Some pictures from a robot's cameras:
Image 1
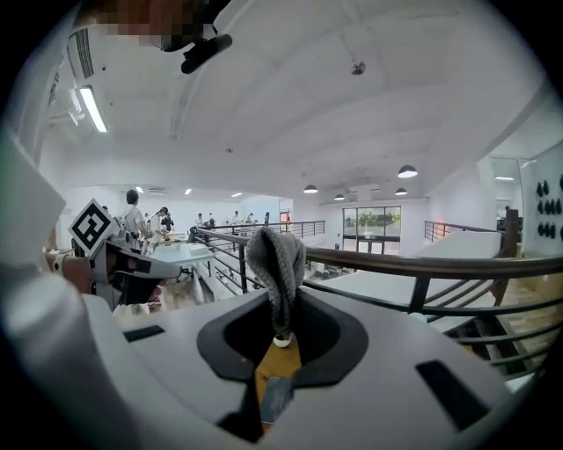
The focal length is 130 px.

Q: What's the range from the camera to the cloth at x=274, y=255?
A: 9 cm.
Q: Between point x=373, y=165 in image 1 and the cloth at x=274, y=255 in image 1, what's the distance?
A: 540 cm.
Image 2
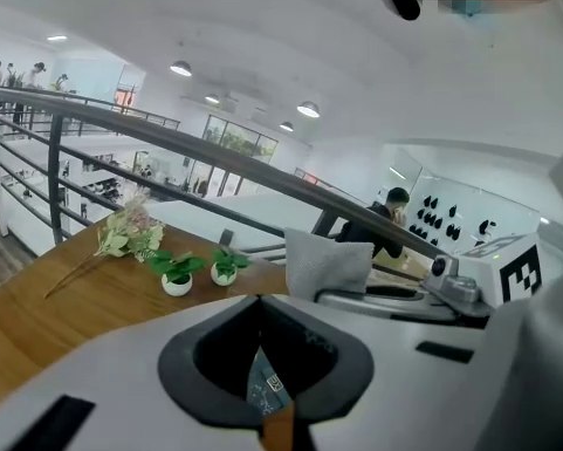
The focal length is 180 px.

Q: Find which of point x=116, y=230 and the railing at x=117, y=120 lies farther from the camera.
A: The railing at x=117, y=120.
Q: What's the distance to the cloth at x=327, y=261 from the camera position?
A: 14 cm.
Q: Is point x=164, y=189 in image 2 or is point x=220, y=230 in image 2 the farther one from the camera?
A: Point x=220, y=230 in image 2.
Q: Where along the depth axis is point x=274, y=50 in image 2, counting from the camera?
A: 270 cm.
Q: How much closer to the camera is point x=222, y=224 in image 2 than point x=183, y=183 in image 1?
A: 117 cm.
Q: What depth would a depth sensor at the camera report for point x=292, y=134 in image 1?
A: 305 cm.
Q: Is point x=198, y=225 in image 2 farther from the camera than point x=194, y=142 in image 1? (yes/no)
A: No.
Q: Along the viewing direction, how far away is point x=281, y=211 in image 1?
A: 531 cm.
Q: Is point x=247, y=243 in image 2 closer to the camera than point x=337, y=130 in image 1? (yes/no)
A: Yes.
